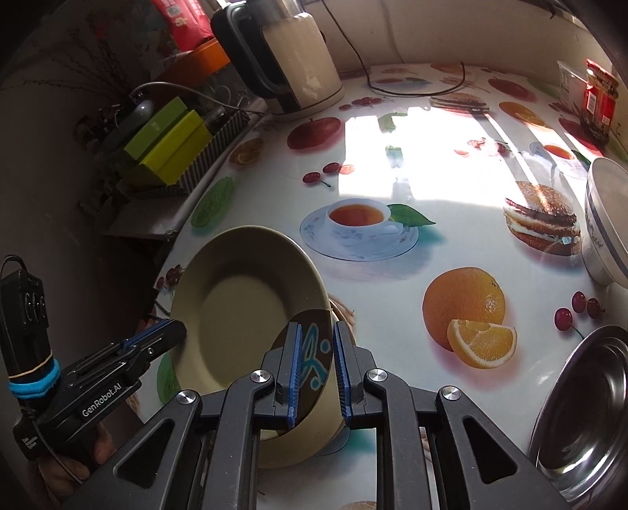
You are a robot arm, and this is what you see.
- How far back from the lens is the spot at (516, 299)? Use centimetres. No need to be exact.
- It's about 13 cm away.
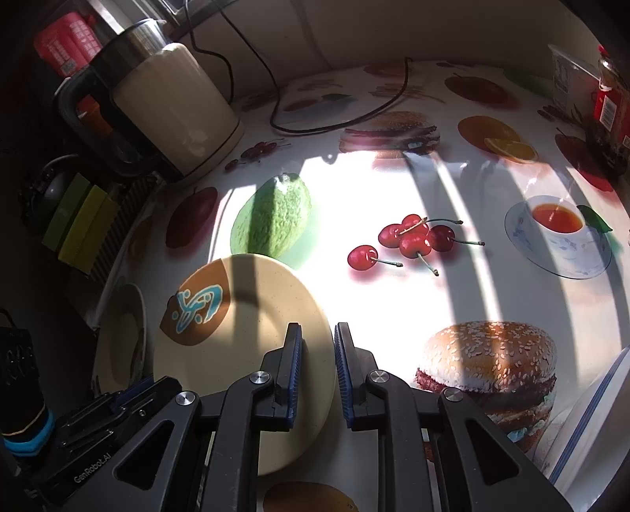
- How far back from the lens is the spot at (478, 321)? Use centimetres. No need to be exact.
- It's about 11 cm away.
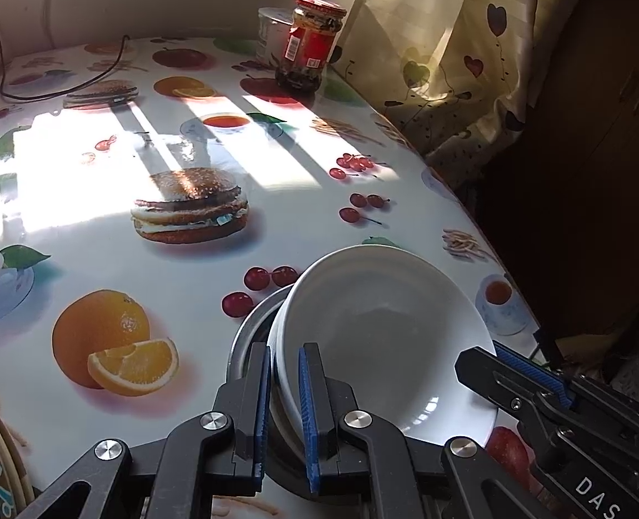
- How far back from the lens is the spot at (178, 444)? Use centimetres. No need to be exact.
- It's about 6 cm away.
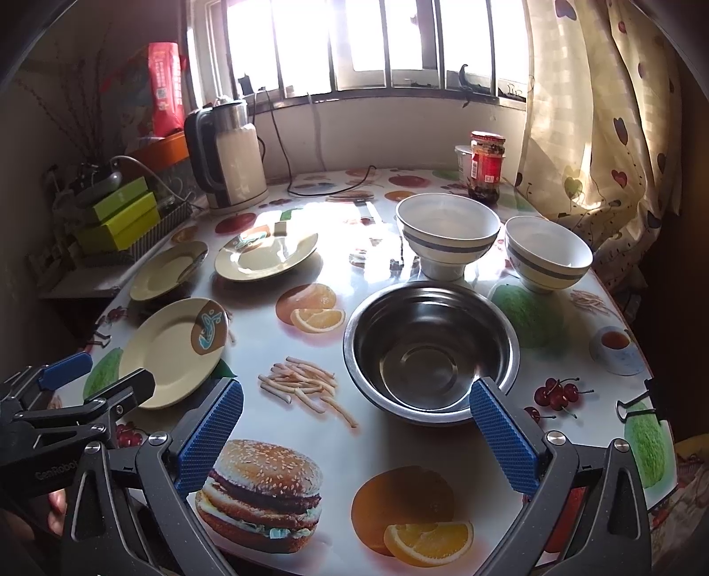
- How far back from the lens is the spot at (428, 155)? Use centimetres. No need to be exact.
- It's about 63 cm away.
